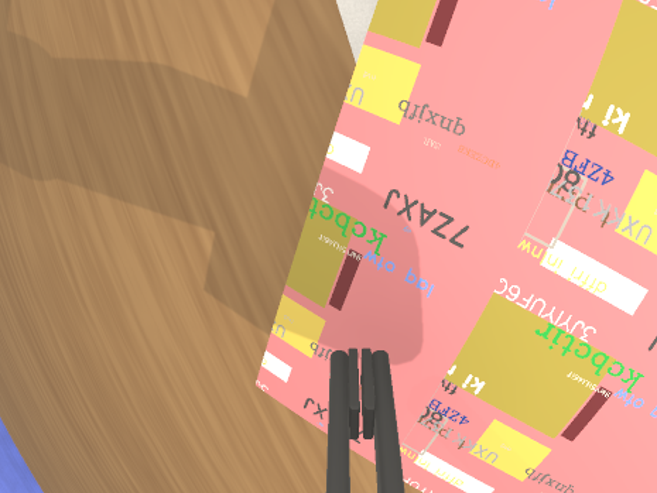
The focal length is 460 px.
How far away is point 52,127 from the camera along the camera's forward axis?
24.8 cm

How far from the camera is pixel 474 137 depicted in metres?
0.101

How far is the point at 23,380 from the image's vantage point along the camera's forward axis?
1.347 ft

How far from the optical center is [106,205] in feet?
0.771

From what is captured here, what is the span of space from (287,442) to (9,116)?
30.0cm

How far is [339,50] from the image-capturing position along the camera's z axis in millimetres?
147

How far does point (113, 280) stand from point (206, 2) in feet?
0.541

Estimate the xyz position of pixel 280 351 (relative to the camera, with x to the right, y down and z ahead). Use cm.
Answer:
(-1.6, 3.4, 14.9)

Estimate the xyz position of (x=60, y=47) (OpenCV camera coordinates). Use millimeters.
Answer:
(-161, -118, 226)

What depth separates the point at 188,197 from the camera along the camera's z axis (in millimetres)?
200

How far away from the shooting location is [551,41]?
8.6 centimetres

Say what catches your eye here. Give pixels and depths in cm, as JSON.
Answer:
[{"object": "book", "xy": [558, 211], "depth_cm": 9.6}]

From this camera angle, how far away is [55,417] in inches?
15.18
